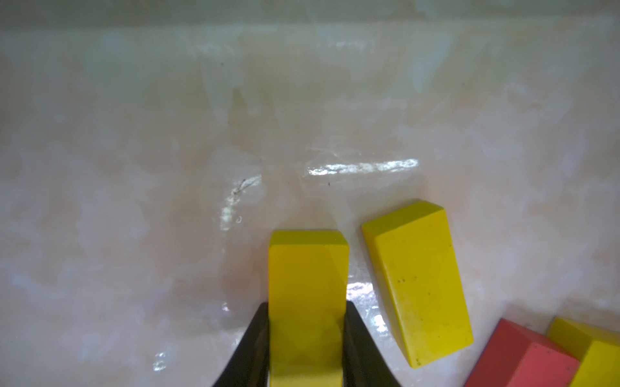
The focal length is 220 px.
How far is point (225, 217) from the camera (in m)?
0.090
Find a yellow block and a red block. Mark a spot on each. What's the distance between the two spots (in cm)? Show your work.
Yellow block: at (408, 237), depth ≈ 8.3 cm
Red block: at (521, 359), depth ≈ 9.9 cm
Offset in the image plane ≈ 8.1 cm
Depth offset = 9.9 - 8.3 = 1.6 cm
Straight-line distance = √(offset in the image plane² + depth offset²) = √(8.1² + 1.6²) = 8.3 cm
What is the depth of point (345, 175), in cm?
9.2
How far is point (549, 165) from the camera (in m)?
0.099
